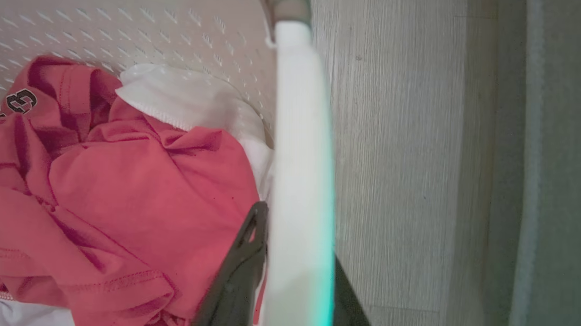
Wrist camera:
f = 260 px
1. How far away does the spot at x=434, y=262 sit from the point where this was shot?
28.0 centimeters
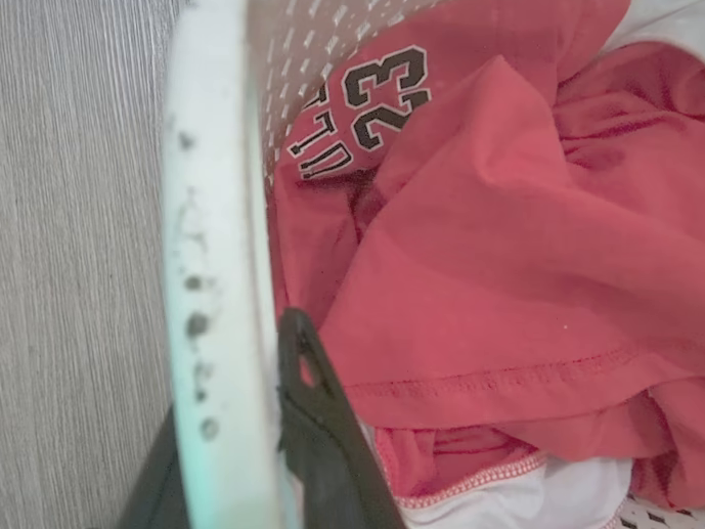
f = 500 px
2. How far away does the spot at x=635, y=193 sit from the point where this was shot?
17.5 centimeters
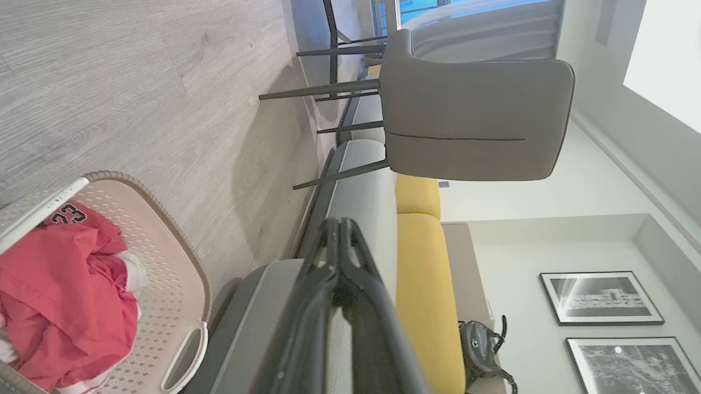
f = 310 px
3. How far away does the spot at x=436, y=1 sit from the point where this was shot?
353.0 centimeters
